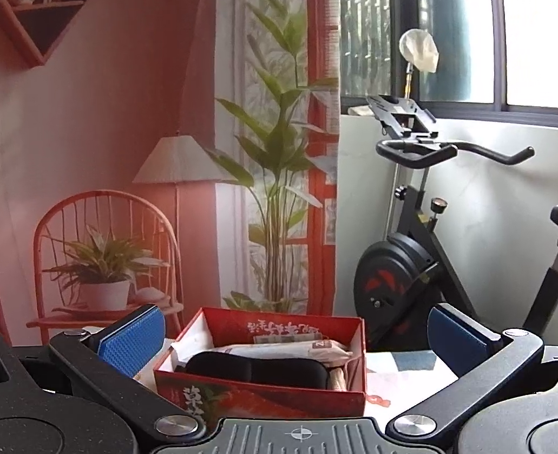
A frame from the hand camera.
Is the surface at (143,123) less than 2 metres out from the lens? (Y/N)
Y

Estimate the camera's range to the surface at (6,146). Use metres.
0.842 metres

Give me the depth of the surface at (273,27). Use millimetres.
1052 millimetres

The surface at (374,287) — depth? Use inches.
59.8 inches

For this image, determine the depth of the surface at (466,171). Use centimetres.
139.9 centimetres

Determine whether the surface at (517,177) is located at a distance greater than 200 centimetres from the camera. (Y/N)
N

